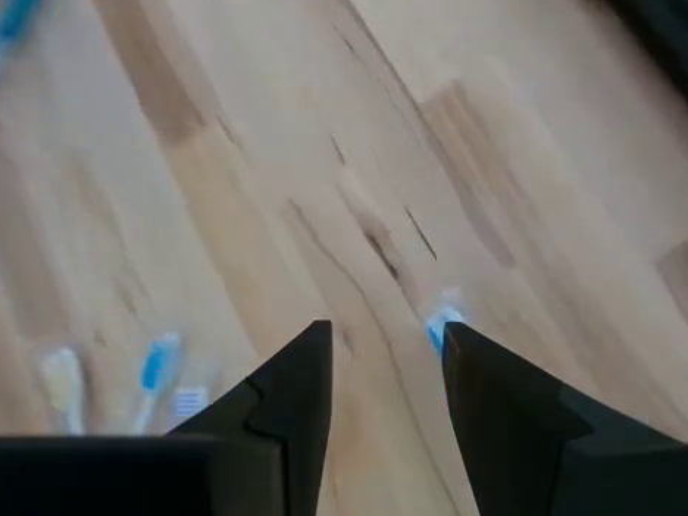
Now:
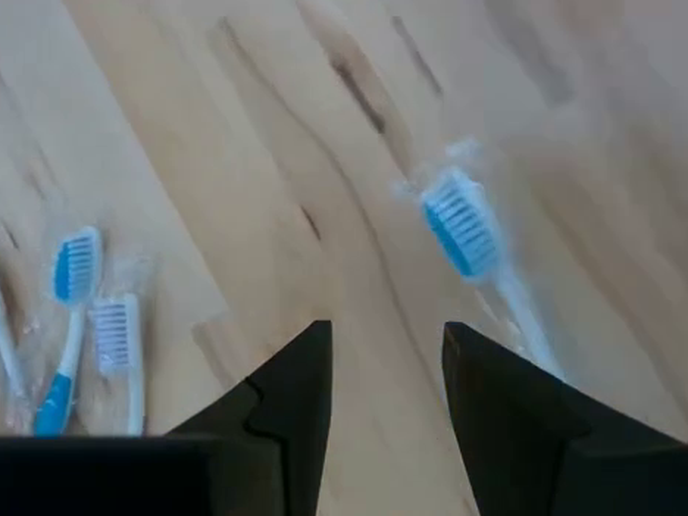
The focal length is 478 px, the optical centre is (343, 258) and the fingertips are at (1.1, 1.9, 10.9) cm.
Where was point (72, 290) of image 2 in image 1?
[157, 381]
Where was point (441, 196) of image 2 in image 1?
[438, 322]
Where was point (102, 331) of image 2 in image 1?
[179, 413]
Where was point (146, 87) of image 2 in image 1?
[230, 239]
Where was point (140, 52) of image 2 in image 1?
[228, 215]
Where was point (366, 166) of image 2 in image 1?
[386, 301]
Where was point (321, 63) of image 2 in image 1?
[357, 233]
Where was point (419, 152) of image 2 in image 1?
[422, 293]
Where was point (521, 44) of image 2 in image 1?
[484, 230]
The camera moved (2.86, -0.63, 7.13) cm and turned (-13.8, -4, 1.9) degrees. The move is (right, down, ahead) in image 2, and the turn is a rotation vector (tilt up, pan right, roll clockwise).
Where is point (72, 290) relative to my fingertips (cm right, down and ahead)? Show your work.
In image 1: (157, 381)
Lens distortion: small
With the camera's turn undone = (157, 381) rotated by (13.8, 4, -1.9) degrees = (202, 267)
Parallax in x = 202 - 72 = 130 px
Pixels from centre = 202 - 343 = -141 px
Depth = (focal length × move right - pixels from centre × move ahead) / parallax = (478 × 2.86 - (-141) × 7.13) / 130 = (1367.08 - (-1005.33)) / 130 = 2372.41 / 130 = 18.2 cm
Right of the camera = (x - centre x) × depth / focal length = (72 - 343) × 18.2 / 478 = -10.3 cm
Down from the camera = (y - centre y) × depth / focal length = (290 - 258) × 18.2 / 478 = 1.2 cm
Offset = (right, down, depth) - fingertips = (-10.3, 1.2, 18.2) - (1.1, 1.9, 10.9) = (-11.4, -0.7, 7.3) cm
Between the fingers? no
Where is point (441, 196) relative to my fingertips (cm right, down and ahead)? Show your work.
In image 1: (438, 322)
Lens distortion: small
With the camera's turn undone = (438, 322) rotated by (13.8, 4, -1.9) degrees = (473, 203)
Parallax in x = 473 - 441 = 32 px
Pixels from centre = 473 - 343 = 130 px
Depth = (focal length × move right - pixels from centre × move ahead) / parallax = (478 × 2.86 - 130 × 7.13) / 32 = (1367.08 - 926.9) / 32 = 440.18 / 32 = 13.8 cm
Right of the camera = (x - centre x) × depth / focal length = (441 - 343) × 13.8 / 478 = 2.8 cm
Down from the camera = (y - centre y) × depth / focal length = (196 - 258) × 13.8 / 478 = -1.8 cm
Offset = (right, down, depth) - fingertips = (2.8, -1.8, 13.8) - (1.1, 1.9, 10.9) = (1.7, -3.7, 2.9) cm
Between the fingers? no
